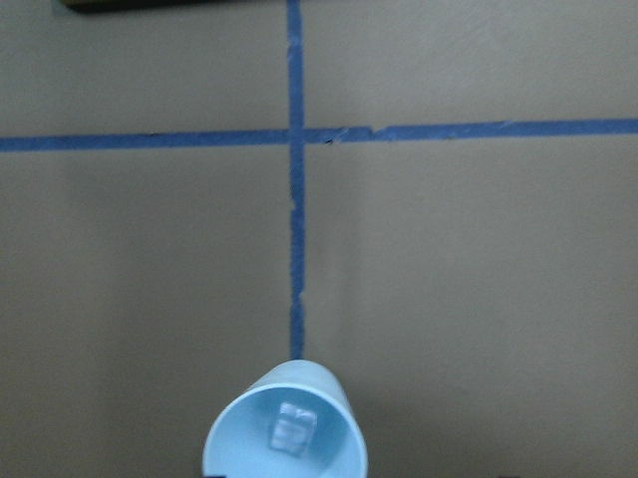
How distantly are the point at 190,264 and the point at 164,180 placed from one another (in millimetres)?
58

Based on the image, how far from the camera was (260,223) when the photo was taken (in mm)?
301

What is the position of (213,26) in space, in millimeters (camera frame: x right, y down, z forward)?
(-70, -139, 302)

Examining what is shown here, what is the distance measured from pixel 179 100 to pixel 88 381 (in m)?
0.197

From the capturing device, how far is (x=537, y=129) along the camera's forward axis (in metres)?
0.292

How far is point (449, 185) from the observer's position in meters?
0.295

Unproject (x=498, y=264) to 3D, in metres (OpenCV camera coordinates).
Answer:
(0.114, 0.017, 0.294)

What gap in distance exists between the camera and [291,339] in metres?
0.301

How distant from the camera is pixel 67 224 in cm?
30.7

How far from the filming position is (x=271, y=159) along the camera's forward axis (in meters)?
0.301

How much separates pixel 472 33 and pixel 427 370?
0.716 ft

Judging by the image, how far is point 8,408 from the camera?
0.310 metres

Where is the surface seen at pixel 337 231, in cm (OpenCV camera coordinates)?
(1.1, -0.4, 29.9)

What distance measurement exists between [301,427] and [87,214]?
198 mm

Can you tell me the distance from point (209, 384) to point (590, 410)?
0.245 metres

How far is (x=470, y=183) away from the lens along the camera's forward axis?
0.967 feet

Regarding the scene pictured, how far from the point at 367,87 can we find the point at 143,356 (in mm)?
230

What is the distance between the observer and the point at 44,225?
0.308m
